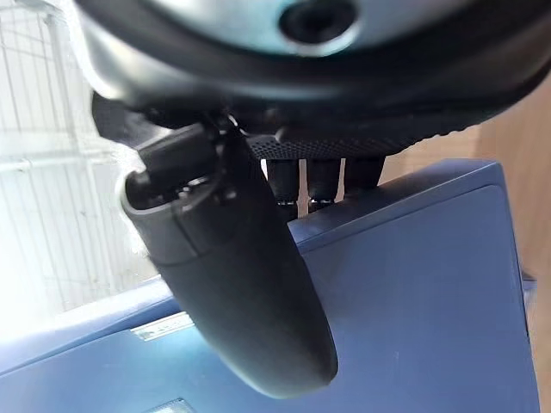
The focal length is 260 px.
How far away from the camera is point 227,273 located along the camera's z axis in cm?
6.5

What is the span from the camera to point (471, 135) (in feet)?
1.786

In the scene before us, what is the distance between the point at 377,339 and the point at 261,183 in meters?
0.098

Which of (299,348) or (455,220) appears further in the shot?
(455,220)

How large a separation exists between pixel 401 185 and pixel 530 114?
493mm

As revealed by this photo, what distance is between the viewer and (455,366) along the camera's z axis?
13.0 centimetres

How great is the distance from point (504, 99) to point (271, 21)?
52 millimetres

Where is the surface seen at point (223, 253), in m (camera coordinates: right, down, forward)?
(-0.014, 0.010, 0.062)

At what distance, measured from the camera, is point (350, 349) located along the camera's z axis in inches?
4.64

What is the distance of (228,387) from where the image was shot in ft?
0.375

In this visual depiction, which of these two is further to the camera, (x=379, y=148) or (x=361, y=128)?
(x=379, y=148)

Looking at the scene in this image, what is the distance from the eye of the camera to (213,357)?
0.356 feet

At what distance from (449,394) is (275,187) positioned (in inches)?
5.55

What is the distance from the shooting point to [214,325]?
2.87 inches

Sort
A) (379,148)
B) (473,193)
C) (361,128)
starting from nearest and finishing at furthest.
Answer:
(361,128) < (379,148) < (473,193)

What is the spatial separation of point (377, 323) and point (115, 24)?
13.2 centimetres

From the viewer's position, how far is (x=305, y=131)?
6.5cm

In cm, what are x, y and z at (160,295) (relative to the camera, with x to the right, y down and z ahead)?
(-5.3, 3.8, 11.3)

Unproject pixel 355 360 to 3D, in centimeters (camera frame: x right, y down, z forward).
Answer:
(3.5, 7.0, 12.0)

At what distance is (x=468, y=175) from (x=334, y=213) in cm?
5.6

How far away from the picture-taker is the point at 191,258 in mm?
61

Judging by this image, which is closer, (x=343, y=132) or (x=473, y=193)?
(x=343, y=132)

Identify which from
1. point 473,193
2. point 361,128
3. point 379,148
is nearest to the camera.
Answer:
point 361,128
